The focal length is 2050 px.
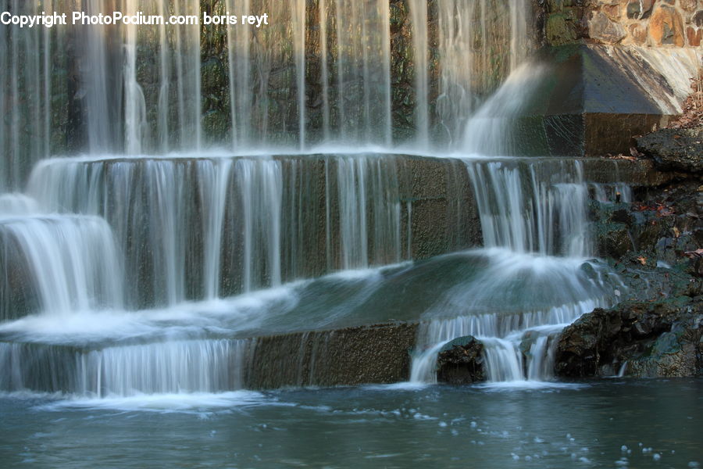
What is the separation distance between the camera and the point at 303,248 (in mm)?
20365

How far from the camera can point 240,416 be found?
1422 centimetres

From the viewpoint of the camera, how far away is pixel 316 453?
12043 mm

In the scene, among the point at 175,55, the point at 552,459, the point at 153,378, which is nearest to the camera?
the point at 552,459

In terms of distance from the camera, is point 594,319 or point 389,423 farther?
point 594,319

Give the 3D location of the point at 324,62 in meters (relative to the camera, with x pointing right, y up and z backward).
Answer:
(-0.35, 2.24, -26.77)

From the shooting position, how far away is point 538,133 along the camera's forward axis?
25.3 metres

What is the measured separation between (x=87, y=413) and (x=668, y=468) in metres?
4.83

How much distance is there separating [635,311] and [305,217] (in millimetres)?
4138

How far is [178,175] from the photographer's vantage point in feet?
64.9

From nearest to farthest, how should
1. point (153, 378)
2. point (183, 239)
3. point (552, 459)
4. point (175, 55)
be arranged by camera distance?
point (552, 459) < point (153, 378) < point (183, 239) < point (175, 55)

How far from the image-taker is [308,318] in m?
17.6

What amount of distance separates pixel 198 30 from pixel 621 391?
37.1 feet

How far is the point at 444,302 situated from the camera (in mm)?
18234

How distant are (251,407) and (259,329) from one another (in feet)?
7.78

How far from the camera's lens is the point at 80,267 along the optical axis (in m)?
18.8

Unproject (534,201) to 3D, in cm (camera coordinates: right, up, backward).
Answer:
(195, 35, -2191)

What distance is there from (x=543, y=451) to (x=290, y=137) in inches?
579

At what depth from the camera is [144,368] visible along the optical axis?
51.9 ft

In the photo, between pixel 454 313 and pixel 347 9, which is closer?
pixel 454 313

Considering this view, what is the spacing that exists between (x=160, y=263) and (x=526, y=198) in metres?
4.46

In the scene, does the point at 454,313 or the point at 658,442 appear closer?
the point at 658,442

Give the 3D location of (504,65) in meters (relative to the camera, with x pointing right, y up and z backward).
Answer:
(2.12, 2.33, -28.35)
